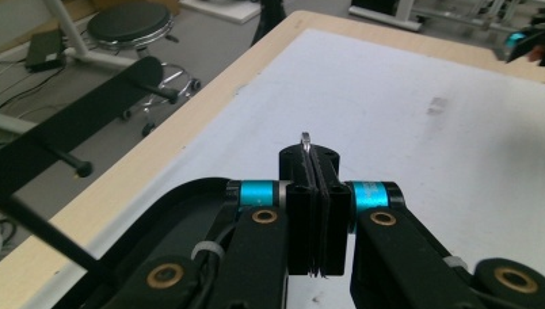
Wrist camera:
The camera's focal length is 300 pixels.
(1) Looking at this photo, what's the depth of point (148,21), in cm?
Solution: roughly 109.5 centimeters
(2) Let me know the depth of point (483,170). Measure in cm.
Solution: roughly 37.1 centimeters
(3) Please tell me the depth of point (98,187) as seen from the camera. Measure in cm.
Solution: roughly 39.6 centimeters
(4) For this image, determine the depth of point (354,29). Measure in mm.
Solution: roughly 649 millimeters
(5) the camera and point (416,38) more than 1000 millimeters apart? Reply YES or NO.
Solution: NO
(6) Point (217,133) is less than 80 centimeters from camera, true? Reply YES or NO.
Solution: YES
